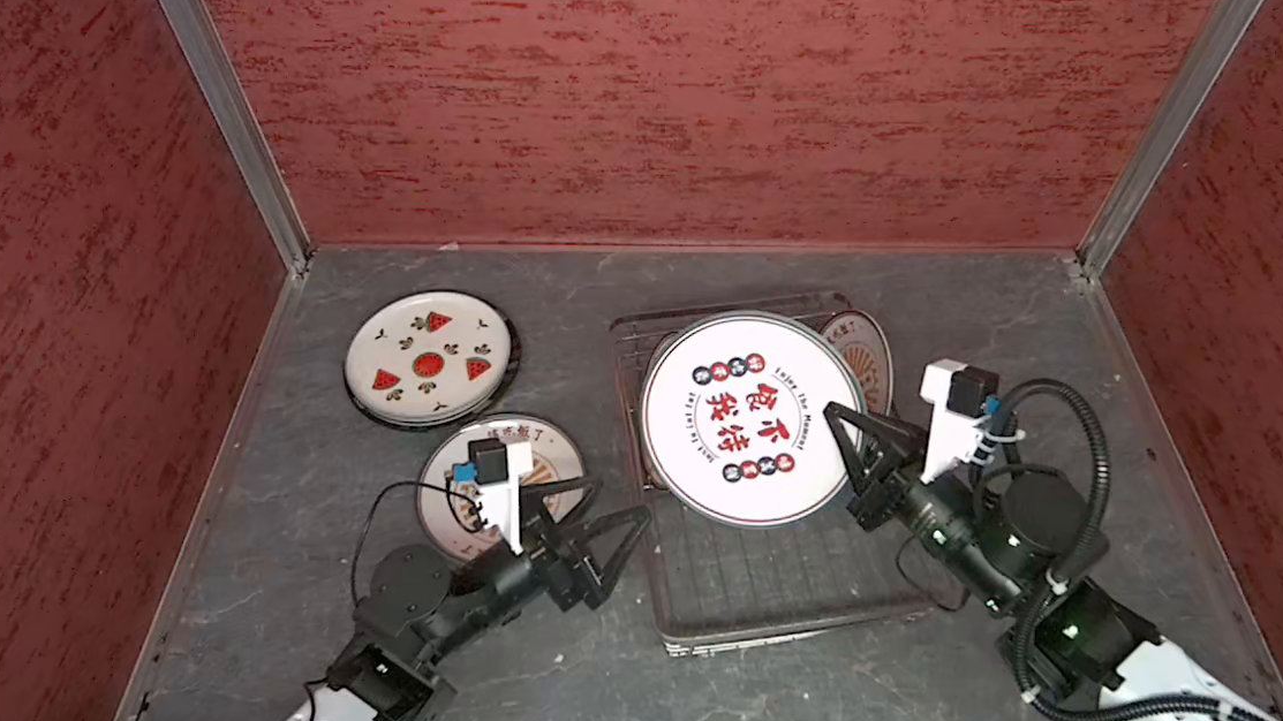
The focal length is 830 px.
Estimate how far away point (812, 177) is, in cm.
118.1
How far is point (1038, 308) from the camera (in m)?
1.193
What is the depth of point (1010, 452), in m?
0.625
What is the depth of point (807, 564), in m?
0.922
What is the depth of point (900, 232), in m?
1.266
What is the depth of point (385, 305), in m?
1.117
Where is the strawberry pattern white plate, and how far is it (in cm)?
(420, 356), 108.3 cm
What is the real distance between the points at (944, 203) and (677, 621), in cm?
71.6
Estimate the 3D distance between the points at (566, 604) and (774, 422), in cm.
23.6
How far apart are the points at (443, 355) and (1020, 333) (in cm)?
78.8
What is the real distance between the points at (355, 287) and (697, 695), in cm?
73.6
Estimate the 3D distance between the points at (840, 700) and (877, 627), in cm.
8.4
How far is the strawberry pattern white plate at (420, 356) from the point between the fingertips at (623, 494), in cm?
45.6
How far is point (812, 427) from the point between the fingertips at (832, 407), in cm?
2.6
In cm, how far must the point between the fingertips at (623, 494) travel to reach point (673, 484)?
5.1
